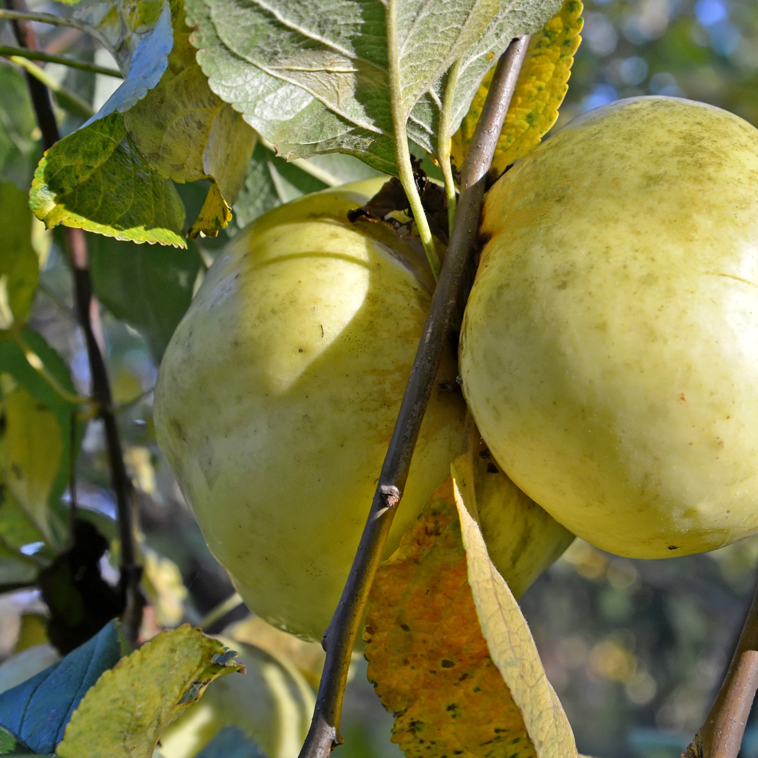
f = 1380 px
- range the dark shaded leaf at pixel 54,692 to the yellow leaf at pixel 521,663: 9.4 cm
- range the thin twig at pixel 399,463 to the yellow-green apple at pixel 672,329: 4.9 cm
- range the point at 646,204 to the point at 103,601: 19.3 cm
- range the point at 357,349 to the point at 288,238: 2.7 cm
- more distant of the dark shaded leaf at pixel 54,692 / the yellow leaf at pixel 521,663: The dark shaded leaf
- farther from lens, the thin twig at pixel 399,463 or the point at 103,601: The point at 103,601
